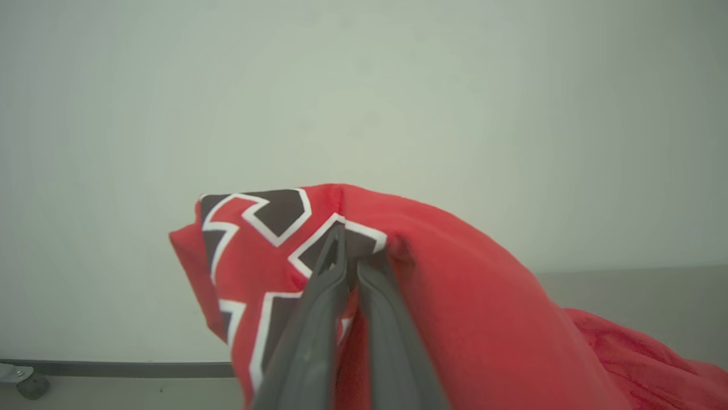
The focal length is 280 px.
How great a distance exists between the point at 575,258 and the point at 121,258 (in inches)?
37.18

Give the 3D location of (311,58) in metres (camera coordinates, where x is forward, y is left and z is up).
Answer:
(0.444, 0.086, 0.268)

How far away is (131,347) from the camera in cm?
67.6

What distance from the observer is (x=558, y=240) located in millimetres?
550

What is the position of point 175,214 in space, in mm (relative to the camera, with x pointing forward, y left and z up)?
(547, 374, 24)

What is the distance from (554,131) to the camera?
0.475 m

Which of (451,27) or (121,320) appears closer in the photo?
(451,27)

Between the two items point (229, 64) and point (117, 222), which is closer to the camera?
point (229, 64)

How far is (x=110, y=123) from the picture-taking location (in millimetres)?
478

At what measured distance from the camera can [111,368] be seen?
69.5cm

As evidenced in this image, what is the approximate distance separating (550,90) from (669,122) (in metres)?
0.228

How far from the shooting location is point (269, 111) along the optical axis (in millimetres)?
475

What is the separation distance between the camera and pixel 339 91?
463 mm

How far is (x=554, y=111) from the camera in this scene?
1.520 feet

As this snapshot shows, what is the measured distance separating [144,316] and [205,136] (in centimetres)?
45.9

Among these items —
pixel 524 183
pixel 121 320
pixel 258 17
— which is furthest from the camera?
pixel 121 320

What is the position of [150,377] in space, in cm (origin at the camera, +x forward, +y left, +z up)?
(70.2, 55.5, -39.0)

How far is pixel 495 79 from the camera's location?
1.470ft

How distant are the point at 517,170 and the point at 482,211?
9.4 centimetres

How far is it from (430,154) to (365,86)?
0.157 m

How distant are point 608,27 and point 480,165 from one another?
0.277 m

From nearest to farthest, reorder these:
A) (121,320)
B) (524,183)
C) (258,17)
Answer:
(258,17) < (524,183) < (121,320)

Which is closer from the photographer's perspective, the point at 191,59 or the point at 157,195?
the point at 191,59
